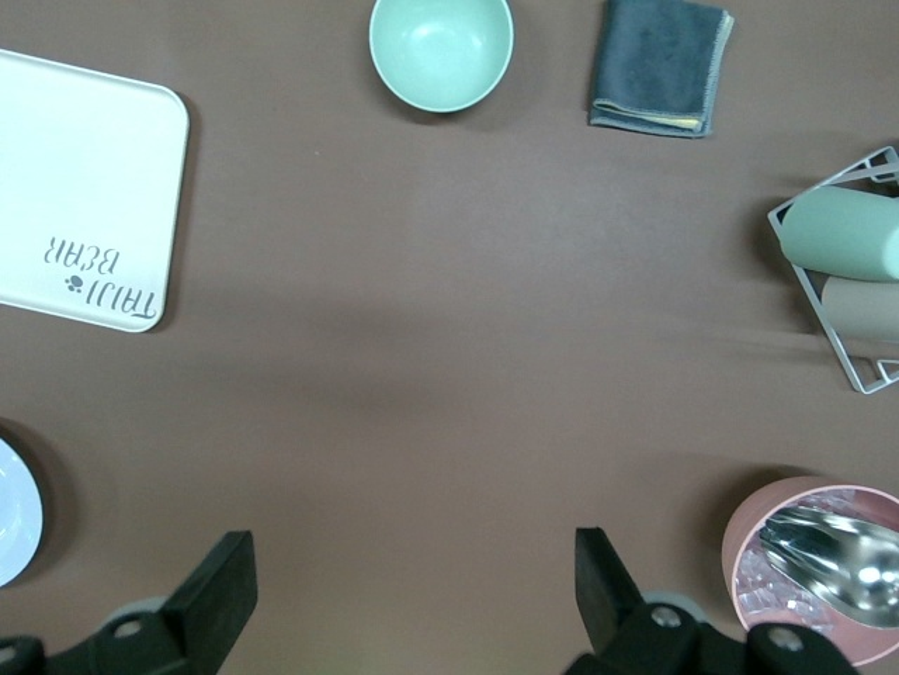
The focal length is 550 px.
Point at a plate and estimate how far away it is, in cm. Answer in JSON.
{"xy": [14, 477], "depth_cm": 61.7}
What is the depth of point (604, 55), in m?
0.538
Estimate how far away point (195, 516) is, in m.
0.648
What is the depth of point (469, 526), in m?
0.636
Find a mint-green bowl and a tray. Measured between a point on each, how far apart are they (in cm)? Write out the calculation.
Mint-green bowl: at (441, 52), depth: about 54.8 cm
Tray: at (92, 141), depth: about 58.2 cm
Gap in the image plane: about 38.7 cm
Depth gap = 58.2 - 54.8 = 3.4 cm
Distance = sqrt(gap in the image plane^2 + depth gap^2) = sqrt(38.7^2 + 3.4^2) = 38.8 cm
